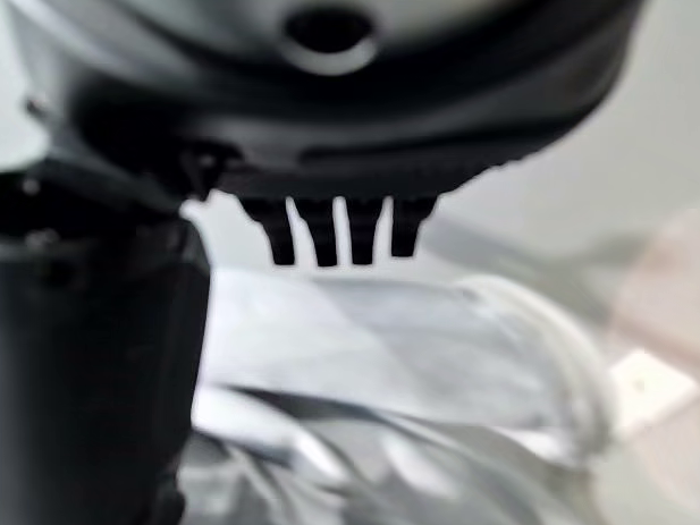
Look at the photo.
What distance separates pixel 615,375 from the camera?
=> 37 cm
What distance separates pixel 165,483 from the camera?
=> 6 cm
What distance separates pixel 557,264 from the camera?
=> 34 cm
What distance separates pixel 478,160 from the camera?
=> 7 cm
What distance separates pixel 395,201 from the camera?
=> 13 cm
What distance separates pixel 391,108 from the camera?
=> 5 cm
